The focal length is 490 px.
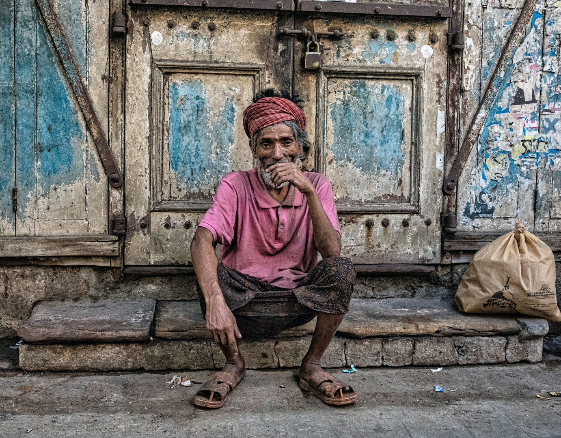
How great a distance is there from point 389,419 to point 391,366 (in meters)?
0.69

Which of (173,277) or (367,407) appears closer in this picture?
(367,407)

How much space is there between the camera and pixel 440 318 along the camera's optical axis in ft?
10.1

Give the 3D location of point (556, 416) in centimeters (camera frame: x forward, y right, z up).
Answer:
(232, 131, -94)

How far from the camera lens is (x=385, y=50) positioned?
11.0 ft

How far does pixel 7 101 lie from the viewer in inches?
122

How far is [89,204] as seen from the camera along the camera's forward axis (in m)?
3.22

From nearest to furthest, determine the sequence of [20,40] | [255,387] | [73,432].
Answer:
[73,432]
[255,387]
[20,40]

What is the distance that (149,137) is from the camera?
3.21 metres

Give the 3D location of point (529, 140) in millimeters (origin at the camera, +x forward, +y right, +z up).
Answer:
(3514, 1780, 562)

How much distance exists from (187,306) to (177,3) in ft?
6.35

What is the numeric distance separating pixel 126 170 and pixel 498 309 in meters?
2.53

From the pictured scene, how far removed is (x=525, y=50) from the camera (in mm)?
3467

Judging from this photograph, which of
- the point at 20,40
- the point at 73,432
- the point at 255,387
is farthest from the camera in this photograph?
the point at 20,40

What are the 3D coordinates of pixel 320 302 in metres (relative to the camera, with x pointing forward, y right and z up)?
(2.42, 0.20, -0.41)

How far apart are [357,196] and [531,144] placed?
1325mm

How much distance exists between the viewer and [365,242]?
3439mm

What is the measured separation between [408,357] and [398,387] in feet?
1.14

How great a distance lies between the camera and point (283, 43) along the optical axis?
3275mm

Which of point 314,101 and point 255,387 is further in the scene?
point 314,101

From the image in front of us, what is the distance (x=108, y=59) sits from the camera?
315 cm

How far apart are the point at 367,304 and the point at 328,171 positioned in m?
0.95
